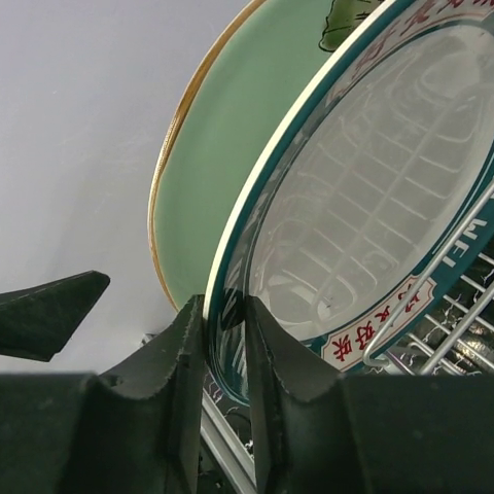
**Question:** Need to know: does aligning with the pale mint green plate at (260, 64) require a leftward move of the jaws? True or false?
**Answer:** false

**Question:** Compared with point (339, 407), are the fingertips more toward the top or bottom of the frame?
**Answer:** top

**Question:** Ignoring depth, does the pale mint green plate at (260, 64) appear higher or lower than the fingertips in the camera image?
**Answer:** higher

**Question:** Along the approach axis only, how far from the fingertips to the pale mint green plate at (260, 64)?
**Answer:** roughly 2.1 in

